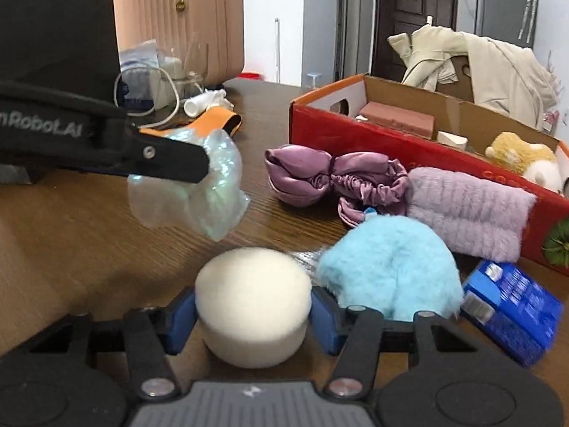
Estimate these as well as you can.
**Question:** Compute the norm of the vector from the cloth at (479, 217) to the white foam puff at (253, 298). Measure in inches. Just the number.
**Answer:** 6.6

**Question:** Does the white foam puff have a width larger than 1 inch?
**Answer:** Yes

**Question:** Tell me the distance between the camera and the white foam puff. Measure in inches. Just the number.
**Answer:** 4.8

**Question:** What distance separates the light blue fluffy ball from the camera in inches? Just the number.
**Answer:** 6.7

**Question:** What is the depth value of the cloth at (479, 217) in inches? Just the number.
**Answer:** 7.0

